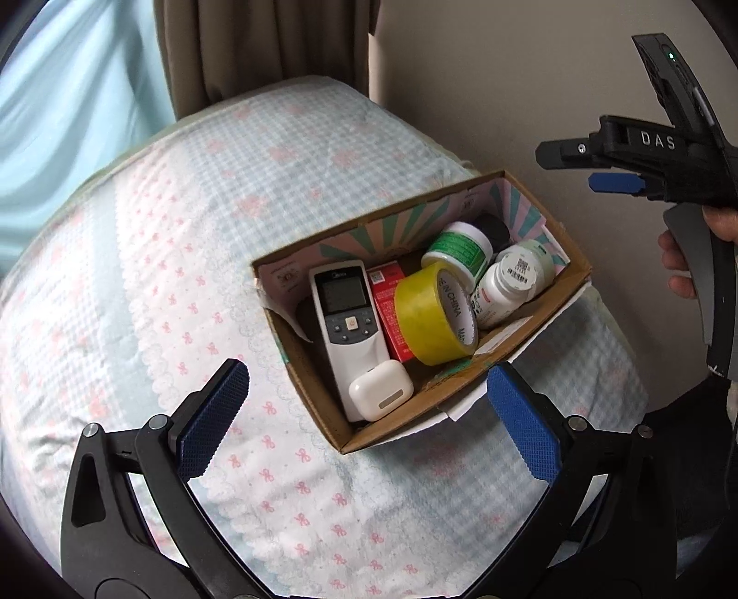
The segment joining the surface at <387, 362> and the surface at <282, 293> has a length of 12 cm.
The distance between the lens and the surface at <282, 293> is 26 cm.
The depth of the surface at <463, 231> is 28 cm.
